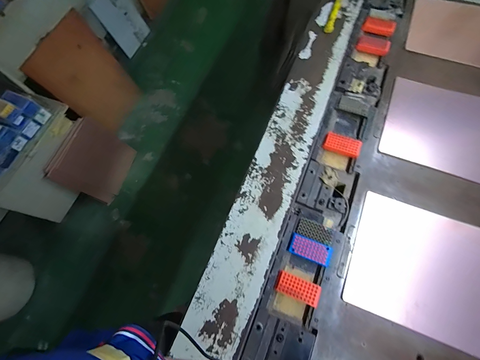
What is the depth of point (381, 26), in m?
0.985
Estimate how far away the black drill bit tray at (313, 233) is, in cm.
71.0
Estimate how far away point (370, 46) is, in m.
0.959
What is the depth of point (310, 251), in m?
0.681
